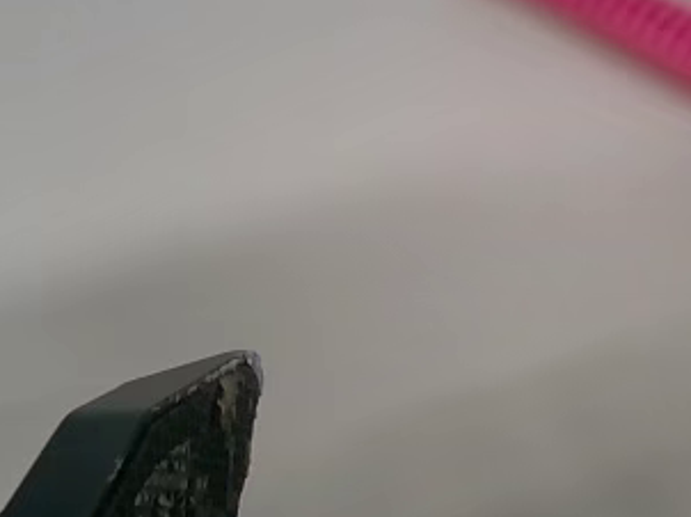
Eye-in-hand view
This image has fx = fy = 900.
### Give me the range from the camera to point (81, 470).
7.0 centimeters

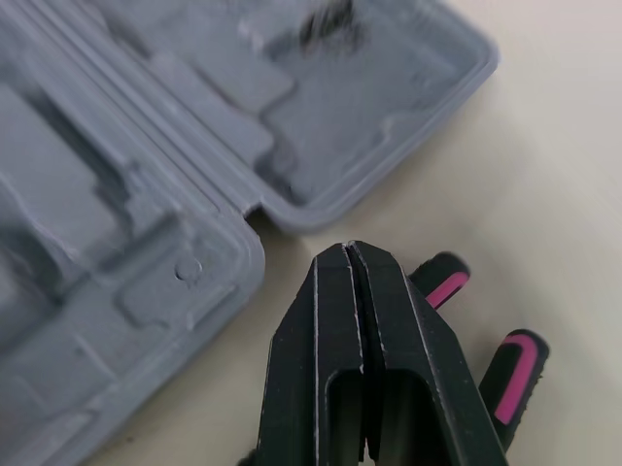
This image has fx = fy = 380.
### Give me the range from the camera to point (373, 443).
6.3 centimeters

